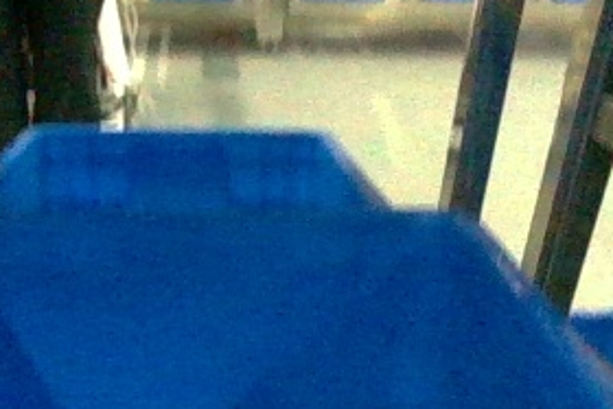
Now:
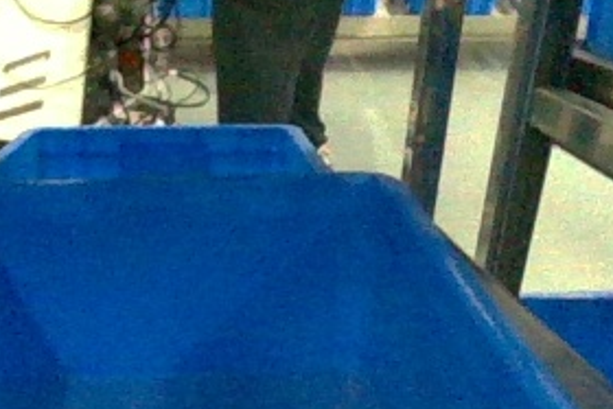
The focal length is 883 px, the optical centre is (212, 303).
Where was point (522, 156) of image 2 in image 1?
[579, 170]
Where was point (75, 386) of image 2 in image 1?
out of view
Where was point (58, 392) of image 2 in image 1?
out of view
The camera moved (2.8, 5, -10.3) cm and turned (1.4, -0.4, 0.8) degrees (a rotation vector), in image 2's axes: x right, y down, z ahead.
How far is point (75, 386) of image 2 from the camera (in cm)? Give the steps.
Match in image 1: out of view, so can't triangulate
Estimated depth ≈ 67.8 cm
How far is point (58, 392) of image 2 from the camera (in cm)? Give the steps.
Match in image 1: out of view, so can't triangulate
Estimated depth ≈ 67.1 cm
